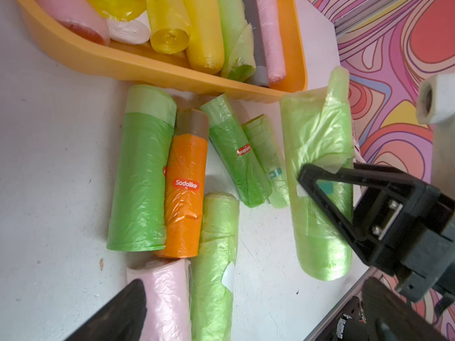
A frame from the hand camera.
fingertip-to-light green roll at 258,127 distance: 23.8cm
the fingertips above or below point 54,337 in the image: above
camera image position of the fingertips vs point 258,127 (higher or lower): lower
